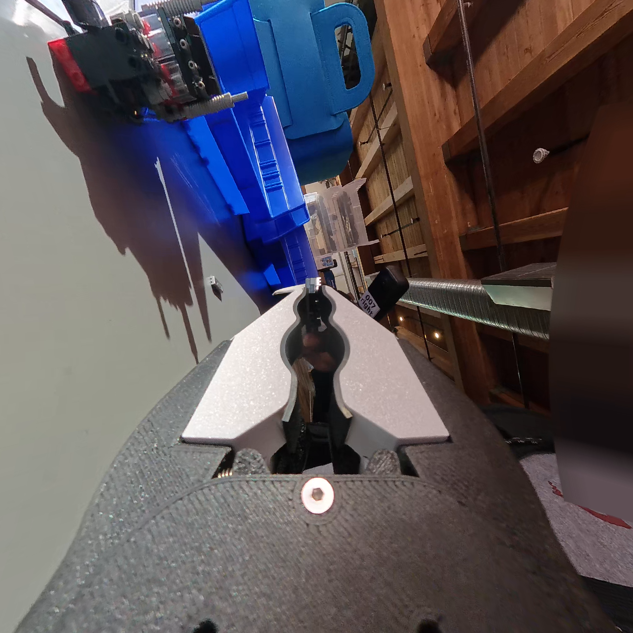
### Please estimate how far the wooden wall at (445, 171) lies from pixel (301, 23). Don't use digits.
three hundred eighty-five centimetres

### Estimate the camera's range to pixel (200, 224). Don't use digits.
twenty-three centimetres

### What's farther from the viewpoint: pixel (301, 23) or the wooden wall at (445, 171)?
the wooden wall at (445, 171)

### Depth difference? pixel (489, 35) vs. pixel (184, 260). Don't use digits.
two hundred fifty-seven centimetres

